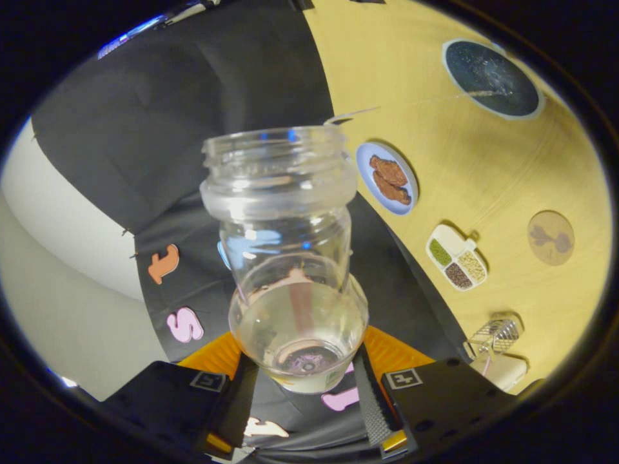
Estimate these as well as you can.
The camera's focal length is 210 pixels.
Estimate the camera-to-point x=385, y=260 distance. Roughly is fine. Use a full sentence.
Point x=385, y=260 has a depth from the camera of 0.69 metres.
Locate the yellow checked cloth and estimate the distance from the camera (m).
I don't see any yellow checked cloth in this image.
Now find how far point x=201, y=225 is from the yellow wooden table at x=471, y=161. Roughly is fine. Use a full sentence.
The 3D distance between the yellow wooden table at x=471, y=161 and point x=201, y=225 comes to 1.15 metres.
